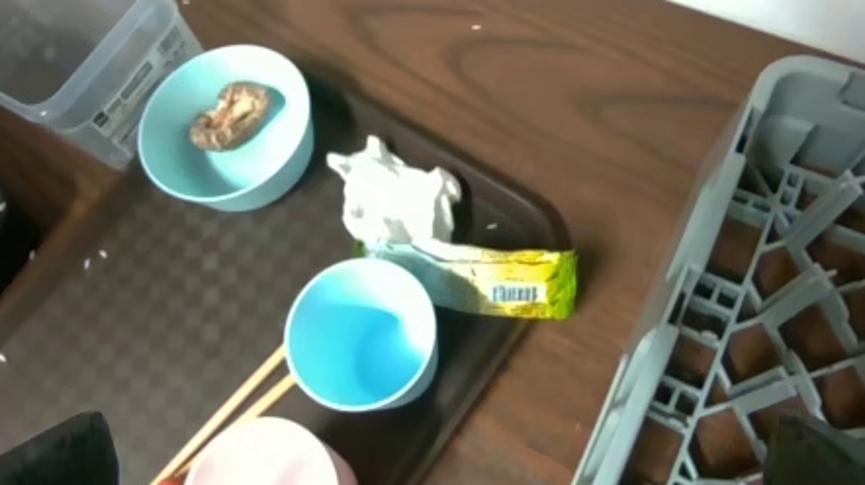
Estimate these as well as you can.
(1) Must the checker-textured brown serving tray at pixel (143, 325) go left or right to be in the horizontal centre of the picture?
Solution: Right.
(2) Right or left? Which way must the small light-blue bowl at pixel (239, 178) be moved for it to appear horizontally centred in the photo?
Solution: Right.
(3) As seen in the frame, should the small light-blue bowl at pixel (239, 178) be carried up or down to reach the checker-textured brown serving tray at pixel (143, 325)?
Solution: Down.
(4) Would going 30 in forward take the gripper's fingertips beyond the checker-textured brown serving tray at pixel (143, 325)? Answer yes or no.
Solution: Yes.
